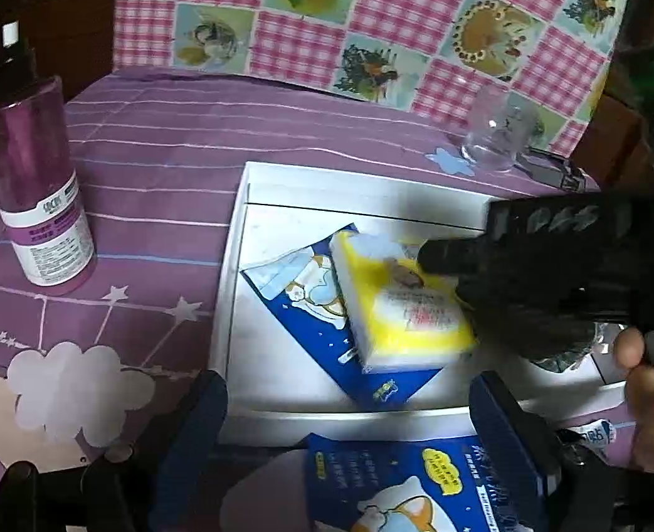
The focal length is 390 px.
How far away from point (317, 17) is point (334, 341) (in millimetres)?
433

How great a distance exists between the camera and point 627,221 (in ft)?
0.272

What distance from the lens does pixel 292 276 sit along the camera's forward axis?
0.244m

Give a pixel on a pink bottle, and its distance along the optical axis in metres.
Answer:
[37,191], 0.163 metres

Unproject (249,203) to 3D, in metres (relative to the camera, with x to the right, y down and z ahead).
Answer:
(-0.062, -0.050, 0.302)

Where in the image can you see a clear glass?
[498,138]

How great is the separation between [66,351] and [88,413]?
0.044 metres

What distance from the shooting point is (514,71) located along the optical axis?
45.2cm

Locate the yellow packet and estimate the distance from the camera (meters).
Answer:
(401, 310), 0.207 meters

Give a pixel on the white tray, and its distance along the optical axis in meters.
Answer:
(276, 185), 0.294 meters

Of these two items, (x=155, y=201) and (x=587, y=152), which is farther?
(x=587, y=152)

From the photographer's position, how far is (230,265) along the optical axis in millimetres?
209

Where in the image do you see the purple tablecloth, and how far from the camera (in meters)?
[163, 154], 0.349 meters

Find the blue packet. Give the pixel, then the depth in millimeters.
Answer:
(313, 317), 225 millimeters

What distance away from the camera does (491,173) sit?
441 millimetres

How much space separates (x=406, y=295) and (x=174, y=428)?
0.522ft

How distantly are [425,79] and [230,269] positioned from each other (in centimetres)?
43.8

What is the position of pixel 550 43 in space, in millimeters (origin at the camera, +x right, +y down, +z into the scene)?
(305, -312, 400)

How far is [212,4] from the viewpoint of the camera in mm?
425

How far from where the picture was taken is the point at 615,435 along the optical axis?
0.192 metres

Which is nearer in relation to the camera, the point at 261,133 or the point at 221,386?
the point at 221,386

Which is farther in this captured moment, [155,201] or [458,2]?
[458,2]

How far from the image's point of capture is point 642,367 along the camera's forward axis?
10.2cm
